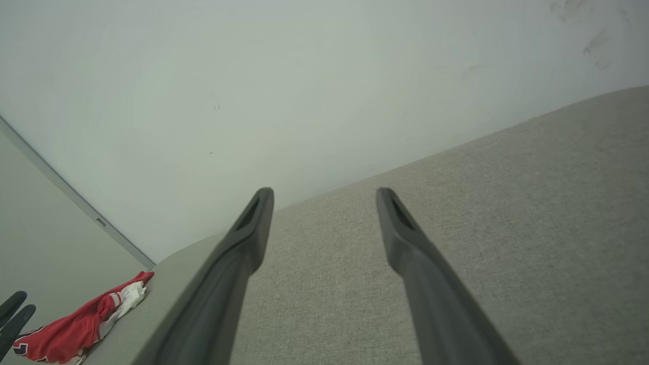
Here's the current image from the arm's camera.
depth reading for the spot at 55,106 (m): 0.715
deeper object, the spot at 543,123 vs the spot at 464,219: spot at 543,123
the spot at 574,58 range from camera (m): 0.460
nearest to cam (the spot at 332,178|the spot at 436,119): spot at 436,119
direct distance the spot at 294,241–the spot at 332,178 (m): 0.293
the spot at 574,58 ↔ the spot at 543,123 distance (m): 0.228
